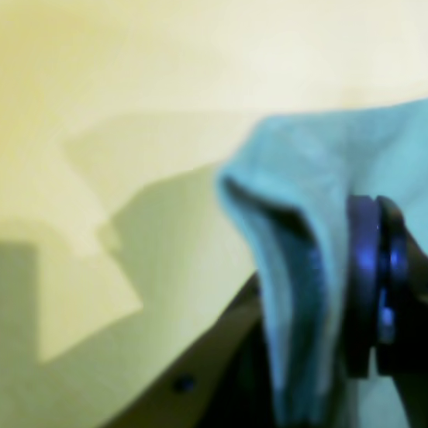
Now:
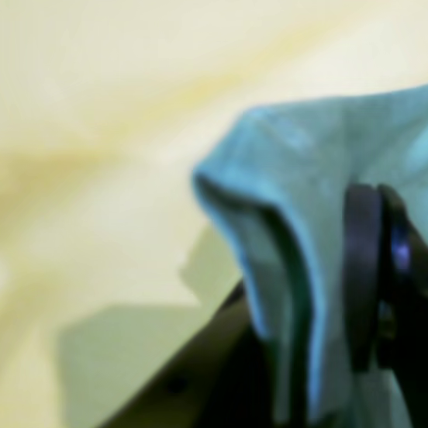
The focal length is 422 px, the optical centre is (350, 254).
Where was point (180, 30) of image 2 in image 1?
out of view
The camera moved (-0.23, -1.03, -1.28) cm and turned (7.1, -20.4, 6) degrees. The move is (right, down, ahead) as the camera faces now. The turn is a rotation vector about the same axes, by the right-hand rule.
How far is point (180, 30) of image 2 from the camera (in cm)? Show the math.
Match in image 1: out of view, so can't triangulate
Estimated depth ≈ 13.3 cm
